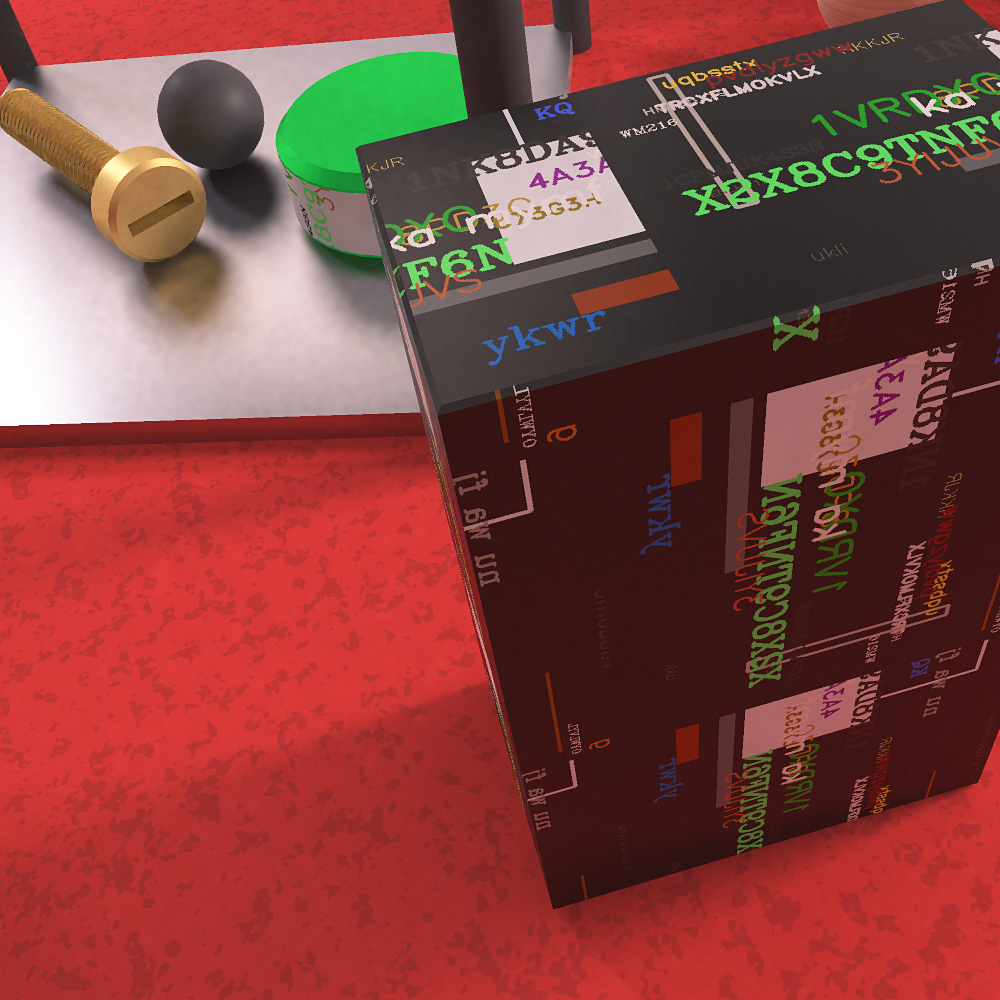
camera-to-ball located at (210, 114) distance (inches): 16.7
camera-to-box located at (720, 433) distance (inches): 6.0
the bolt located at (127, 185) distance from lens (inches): 15.3
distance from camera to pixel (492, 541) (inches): 6.2
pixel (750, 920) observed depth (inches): 9.8
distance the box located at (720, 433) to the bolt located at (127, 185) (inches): 11.8
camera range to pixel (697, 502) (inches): 6.4
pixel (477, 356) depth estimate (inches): 5.7
